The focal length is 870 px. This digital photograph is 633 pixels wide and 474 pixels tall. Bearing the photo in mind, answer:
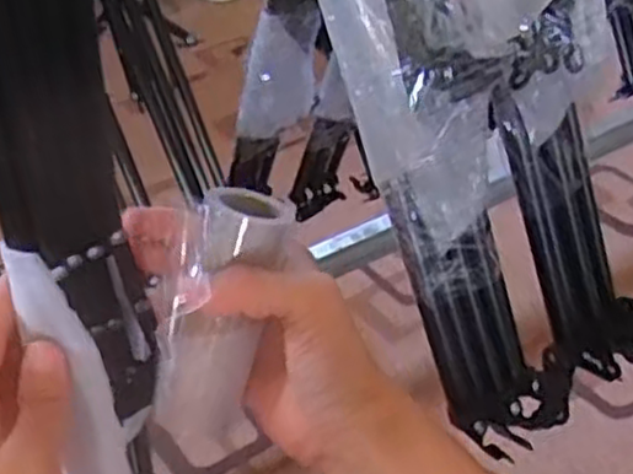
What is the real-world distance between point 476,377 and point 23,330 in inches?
7.50

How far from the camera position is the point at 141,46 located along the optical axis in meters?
0.715

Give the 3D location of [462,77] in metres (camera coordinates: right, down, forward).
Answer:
(0.054, -0.059, 0.324)

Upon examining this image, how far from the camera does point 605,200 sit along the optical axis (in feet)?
5.067

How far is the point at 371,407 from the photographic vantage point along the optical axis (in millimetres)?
336

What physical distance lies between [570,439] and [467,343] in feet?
2.706

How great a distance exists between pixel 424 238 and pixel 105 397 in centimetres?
14.7

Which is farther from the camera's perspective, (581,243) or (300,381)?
(581,243)

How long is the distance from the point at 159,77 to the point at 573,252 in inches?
16.77

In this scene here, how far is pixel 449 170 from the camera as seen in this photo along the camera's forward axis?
340mm

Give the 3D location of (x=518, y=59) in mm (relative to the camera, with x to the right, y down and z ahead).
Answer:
(79, -70, 344)

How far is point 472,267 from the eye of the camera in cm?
36.7

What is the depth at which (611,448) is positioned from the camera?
3.633 feet

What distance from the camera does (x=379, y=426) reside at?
1.103ft

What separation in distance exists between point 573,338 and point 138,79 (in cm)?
44.7

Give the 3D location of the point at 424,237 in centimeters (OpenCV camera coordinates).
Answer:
(4.3, 0.0, 35.0)

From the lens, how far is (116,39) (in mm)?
704

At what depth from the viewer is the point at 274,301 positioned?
1.071 ft

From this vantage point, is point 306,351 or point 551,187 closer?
point 306,351

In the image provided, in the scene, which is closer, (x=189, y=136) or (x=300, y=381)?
(x=300, y=381)

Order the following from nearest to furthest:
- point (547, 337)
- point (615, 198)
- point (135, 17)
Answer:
point (547, 337) < point (135, 17) < point (615, 198)

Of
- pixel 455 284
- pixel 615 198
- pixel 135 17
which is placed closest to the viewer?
pixel 455 284

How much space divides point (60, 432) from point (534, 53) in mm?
242
